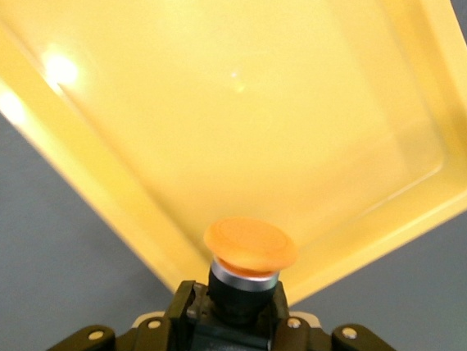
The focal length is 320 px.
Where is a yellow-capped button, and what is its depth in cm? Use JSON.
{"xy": [249, 247], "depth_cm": 12.9}
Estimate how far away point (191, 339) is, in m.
0.13
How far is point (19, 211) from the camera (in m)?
0.26
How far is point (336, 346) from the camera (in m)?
0.11
